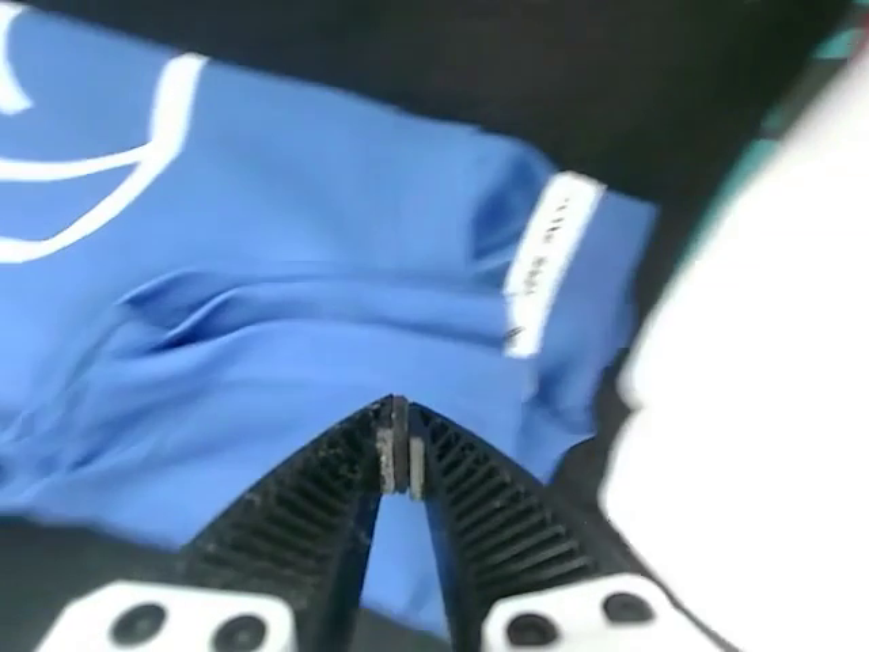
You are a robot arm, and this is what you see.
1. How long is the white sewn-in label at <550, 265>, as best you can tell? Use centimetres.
5.1
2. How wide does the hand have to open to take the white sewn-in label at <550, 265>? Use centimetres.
1.4
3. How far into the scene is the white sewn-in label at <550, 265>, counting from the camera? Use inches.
6.4
